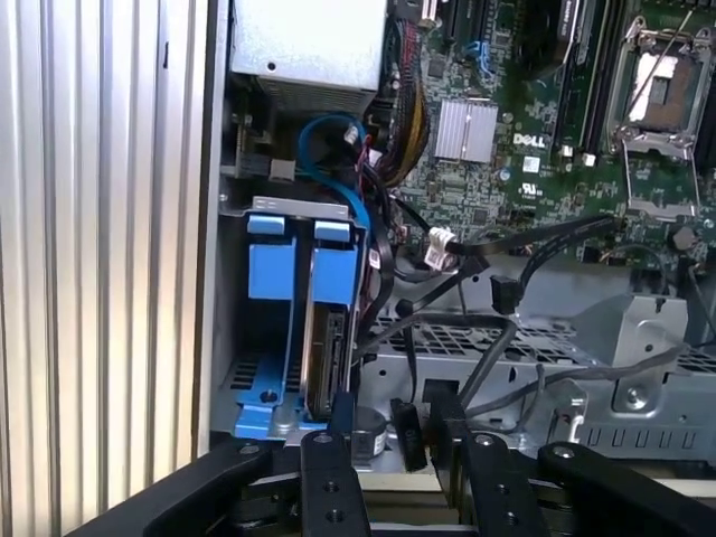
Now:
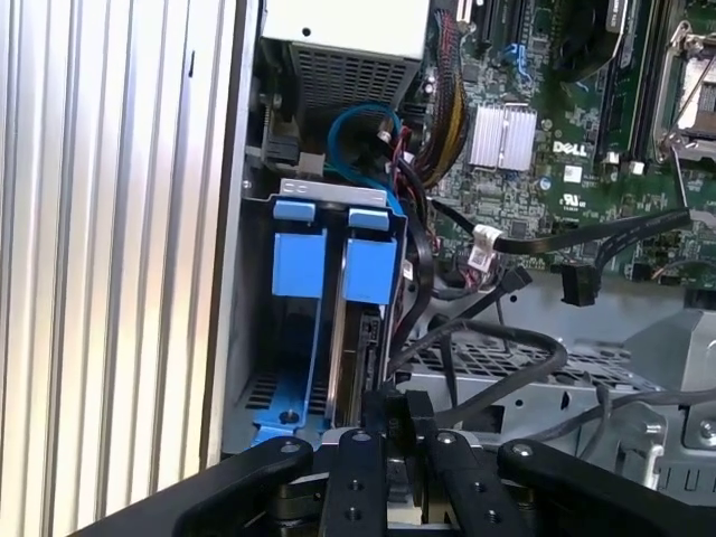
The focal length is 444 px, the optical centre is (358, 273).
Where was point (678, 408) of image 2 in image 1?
[608, 380]
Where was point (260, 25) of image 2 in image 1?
[229, 59]
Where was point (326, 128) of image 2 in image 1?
[296, 133]
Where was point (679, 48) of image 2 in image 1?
[633, 44]
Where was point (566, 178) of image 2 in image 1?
[525, 168]
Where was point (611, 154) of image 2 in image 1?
[565, 148]
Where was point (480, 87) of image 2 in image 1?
[445, 82]
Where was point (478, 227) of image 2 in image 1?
[433, 230]
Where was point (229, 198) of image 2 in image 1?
[208, 217]
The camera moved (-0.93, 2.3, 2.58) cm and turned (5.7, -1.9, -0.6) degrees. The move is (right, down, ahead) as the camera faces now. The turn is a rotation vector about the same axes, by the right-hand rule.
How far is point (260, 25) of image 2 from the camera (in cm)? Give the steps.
Match in image 1: (229, 59)
Lens distortion: small
Without the rotation = (229, 59) rotated by (-5.7, 1.9, 0.6) degrees = (252, 112)
Shift in y = 112 - 25 = 87 px
Pixels from centre = 112 - 273 = -161 px
Depth = (focal length · move down - pixels from centre · move ahead) / shift = (444 · 2.3 - (-161) · 2.58) / 87 = (1021.2 - (-415.38)) / 87 = 1436.58 / 87 = 16.5 cm
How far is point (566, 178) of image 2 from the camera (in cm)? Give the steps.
Match in image 1: (525, 168)
Lens distortion: small
Without the rotation = (525, 168) rotated by (-5.7, 1.9, 0.6) degrees = (540, 214)
Shift in y = 214 - 178 = 36 px
Pixels from centre = 214 - 273 = -59 px
Depth = (focal length · move down - pixels from centre · move ahead) / shift = (444 · 2.3 - (-59) · 2.58) / 36 = (1021.2 - (-152.22)) / 36 = 1173.42 / 36 = 32.6 cm
